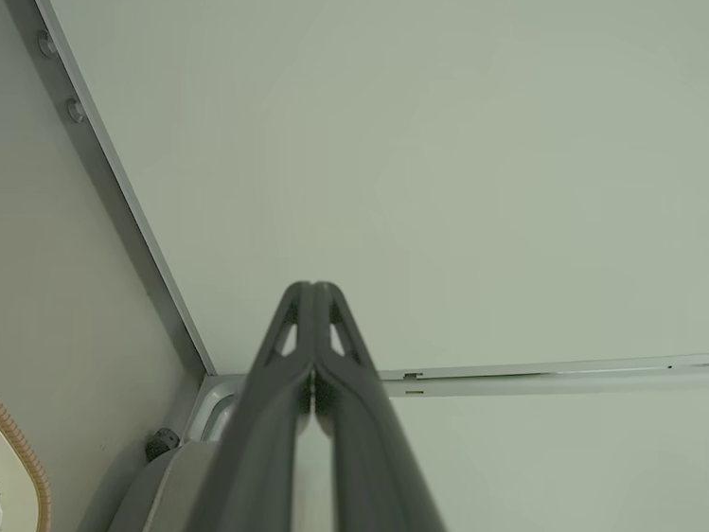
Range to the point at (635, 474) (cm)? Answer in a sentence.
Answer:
The point at (635, 474) sits about 102.9 centimeters away.
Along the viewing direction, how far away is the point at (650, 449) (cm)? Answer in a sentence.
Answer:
That's 97.6 centimeters.
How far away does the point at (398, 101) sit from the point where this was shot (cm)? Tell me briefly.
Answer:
About 61.0 centimeters.
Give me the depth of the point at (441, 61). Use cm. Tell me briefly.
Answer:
Approximately 57.9 centimeters.
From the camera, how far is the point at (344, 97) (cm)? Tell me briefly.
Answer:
Around 61.0 centimeters.
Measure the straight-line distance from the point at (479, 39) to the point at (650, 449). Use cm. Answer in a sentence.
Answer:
It's about 88.0 centimeters.
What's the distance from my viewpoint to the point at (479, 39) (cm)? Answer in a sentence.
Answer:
It's 56.2 centimeters away.
